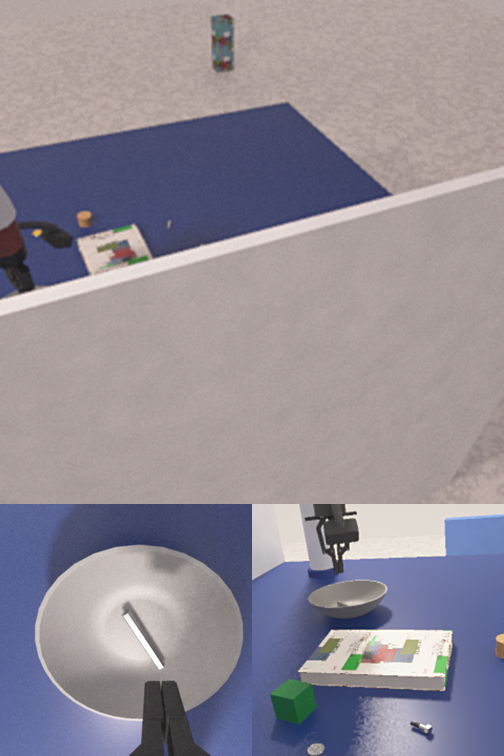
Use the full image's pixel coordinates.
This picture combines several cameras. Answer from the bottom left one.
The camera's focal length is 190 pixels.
The distance separating the driver bit located at (142,638) from the fingertips is 0.075 m.
The distance separating the bowl located at (165,611) from the fingertips is 0.085 m.
